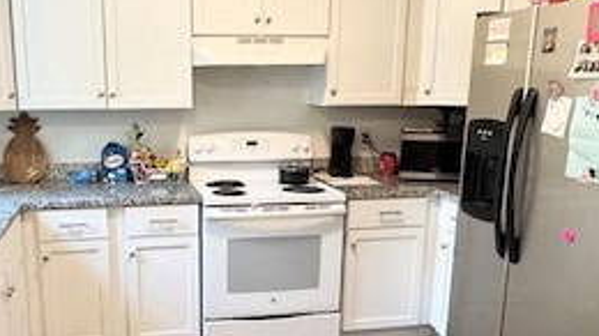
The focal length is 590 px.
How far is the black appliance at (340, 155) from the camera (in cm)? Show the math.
Opposite edges: (343, 125), (340, 178)
Actual size ≈ 30.9 cm
Size in pixels = √((343 − 340)² + (178 − 125)²) = 53 px
Depth = focal length × actual size ÷ size in pixels = 590 × 30.9 ÷ 53 = 344.0 cm
